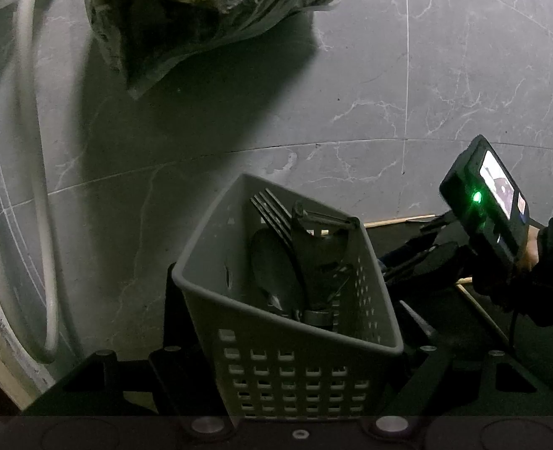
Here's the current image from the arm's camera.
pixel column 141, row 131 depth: 363 mm.
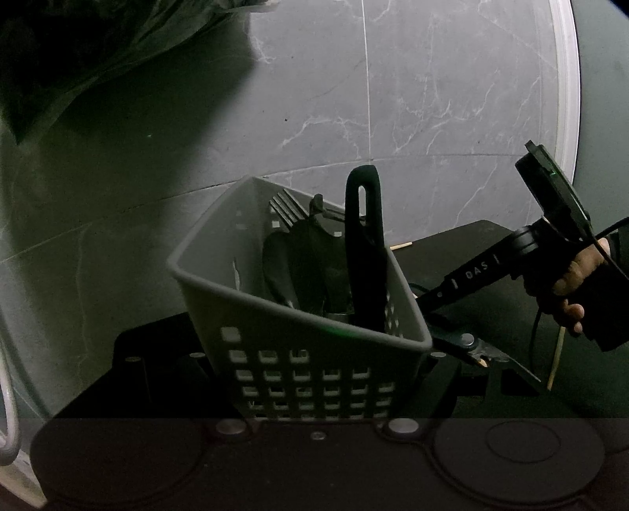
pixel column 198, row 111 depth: 249 mm.
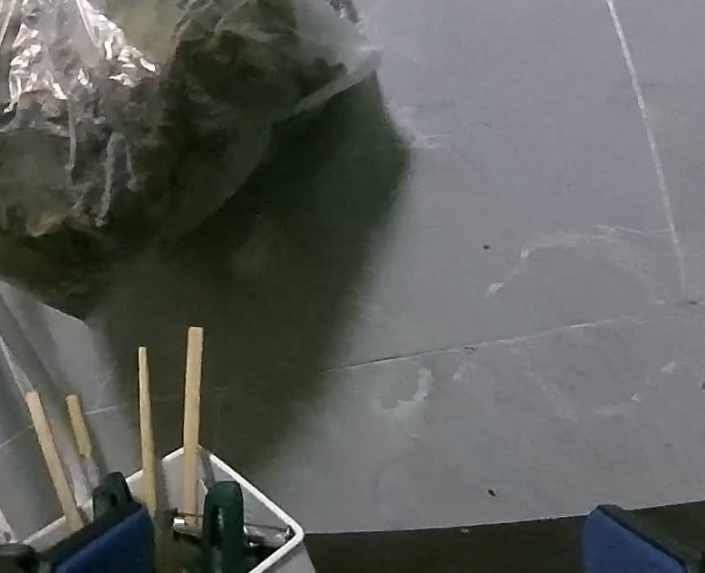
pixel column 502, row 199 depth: 401 mm.
